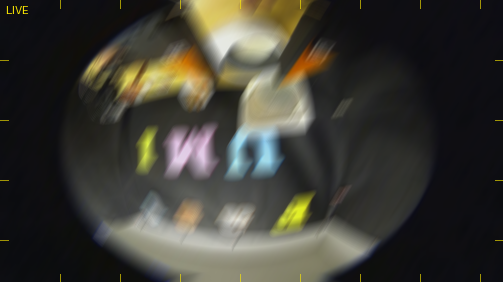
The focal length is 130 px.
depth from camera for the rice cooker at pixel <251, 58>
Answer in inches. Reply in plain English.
I'd estimate 17.1 inches.
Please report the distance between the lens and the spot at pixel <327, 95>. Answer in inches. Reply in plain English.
30.7 inches, roughly.
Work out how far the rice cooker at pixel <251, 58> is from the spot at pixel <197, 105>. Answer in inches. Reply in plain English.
Roughly 20.0 inches.
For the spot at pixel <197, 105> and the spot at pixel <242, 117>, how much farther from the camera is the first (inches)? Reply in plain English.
That's about 12.5 inches.
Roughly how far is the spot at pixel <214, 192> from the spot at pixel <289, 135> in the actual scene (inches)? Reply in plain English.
26.3 inches
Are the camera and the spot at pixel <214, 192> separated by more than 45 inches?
no
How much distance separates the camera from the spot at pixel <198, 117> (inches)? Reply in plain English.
I'd estimate 30.1 inches.
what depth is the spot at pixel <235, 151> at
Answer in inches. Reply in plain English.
About 30.6 inches from the camera.
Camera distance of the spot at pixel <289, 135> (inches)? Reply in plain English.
About 31.3 inches from the camera.
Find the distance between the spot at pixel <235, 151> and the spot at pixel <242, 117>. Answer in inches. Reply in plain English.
It's about 14.8 inches.
